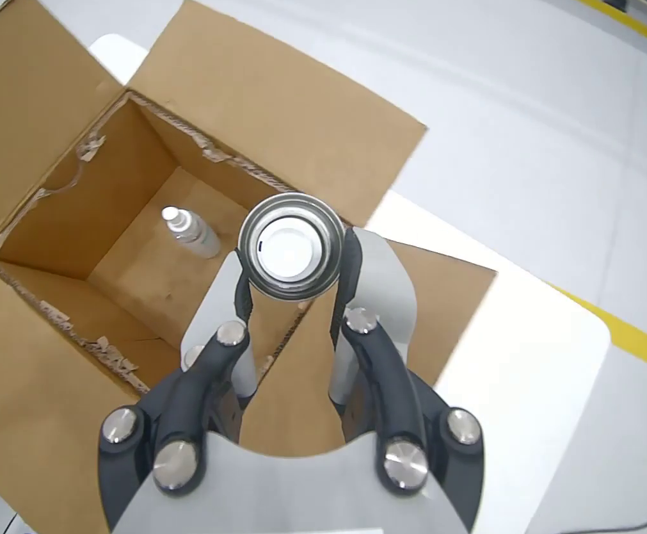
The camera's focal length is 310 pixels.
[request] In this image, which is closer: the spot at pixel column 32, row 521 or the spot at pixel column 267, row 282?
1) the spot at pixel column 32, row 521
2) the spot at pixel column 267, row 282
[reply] 2
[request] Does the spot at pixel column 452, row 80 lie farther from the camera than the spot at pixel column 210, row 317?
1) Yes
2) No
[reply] 1
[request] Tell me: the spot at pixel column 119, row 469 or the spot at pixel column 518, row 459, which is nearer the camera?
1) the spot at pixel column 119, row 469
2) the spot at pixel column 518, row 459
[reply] 1
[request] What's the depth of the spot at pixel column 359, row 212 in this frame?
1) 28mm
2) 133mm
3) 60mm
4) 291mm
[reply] 4
